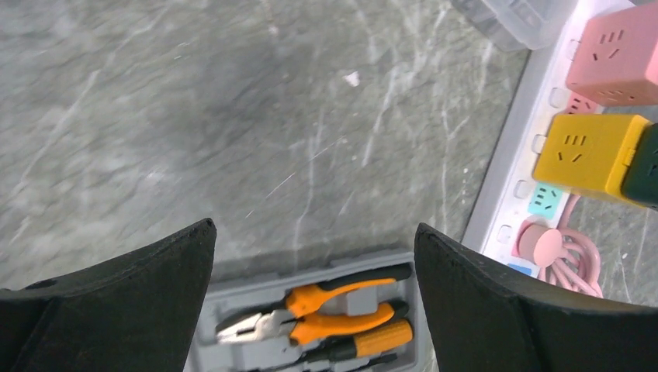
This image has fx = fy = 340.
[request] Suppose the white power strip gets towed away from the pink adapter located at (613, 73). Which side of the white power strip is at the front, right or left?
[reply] left
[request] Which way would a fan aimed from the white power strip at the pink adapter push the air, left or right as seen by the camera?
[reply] right
